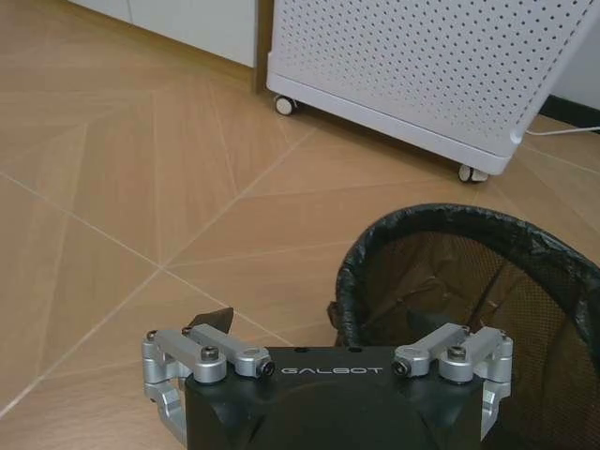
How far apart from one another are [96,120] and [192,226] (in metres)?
0.394

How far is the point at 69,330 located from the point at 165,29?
0.795 metres

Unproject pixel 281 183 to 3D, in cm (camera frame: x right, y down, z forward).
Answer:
(-3.9, -9.3, 73.1)

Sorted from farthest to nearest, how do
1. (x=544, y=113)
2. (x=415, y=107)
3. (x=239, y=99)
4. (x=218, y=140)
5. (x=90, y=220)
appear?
(x=544, y=113) > (x=239, y=99) > (x=218, y=140) > (x=415, y=107) > (x=90, y=220)

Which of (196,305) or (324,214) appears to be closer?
(196,305)

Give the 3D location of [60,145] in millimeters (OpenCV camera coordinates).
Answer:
(-479, -169, 731)

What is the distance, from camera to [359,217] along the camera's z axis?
0.691m

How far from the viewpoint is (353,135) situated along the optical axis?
88.0 centimetres

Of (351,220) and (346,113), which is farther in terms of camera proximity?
(346,113)

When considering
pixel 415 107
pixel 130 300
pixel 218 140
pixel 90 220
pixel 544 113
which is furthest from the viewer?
pixel 544 113

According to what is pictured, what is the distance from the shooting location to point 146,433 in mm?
410

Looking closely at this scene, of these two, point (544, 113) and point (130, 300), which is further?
point (544, 113)

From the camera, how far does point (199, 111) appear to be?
874 mm

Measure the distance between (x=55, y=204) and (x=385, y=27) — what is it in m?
0.657

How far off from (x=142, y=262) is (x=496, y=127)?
660 mm

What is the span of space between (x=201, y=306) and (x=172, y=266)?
0.085 meters

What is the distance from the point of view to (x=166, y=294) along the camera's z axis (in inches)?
20.96

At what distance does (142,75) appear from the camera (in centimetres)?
95.4

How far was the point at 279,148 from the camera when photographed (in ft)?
2.657

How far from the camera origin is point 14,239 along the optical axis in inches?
22.31

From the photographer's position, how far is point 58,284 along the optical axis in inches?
20.58

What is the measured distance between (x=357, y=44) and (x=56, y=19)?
992 millimetres

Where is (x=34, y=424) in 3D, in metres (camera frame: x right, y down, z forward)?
(-0.294, 0.213, 0.405)
